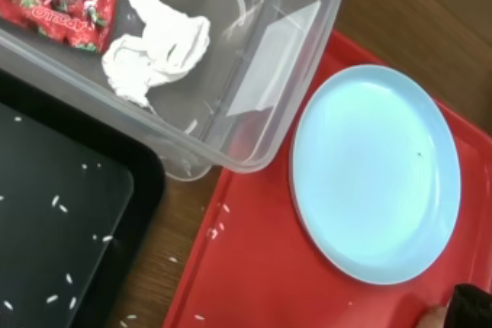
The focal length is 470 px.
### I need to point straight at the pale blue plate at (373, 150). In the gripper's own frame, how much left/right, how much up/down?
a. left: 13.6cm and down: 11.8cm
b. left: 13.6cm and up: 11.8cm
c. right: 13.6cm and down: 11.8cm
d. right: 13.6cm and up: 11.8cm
c

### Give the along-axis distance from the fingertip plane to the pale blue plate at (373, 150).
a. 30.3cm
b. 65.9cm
a

